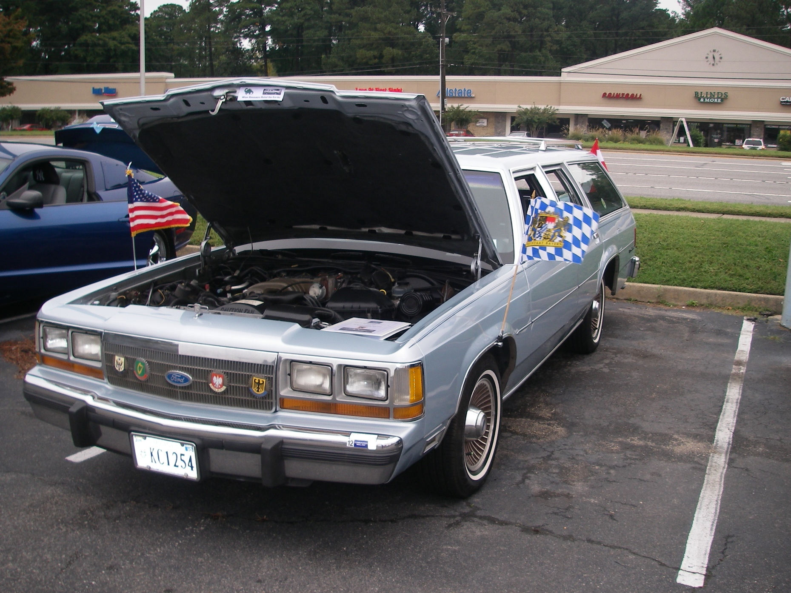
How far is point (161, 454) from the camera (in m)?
3.233
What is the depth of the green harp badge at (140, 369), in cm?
329.9
